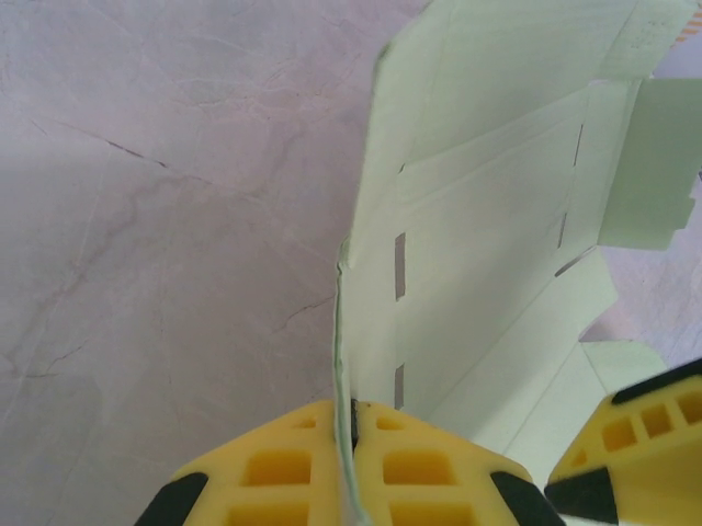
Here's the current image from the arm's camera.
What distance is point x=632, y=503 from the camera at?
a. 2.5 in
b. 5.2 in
b

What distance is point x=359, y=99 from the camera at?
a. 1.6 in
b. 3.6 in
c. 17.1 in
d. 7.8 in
d

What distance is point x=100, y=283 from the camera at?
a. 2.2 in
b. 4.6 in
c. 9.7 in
b

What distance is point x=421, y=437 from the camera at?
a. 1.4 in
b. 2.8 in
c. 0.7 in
b

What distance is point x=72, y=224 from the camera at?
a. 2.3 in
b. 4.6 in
b

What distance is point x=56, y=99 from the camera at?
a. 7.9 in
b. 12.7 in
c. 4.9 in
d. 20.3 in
c

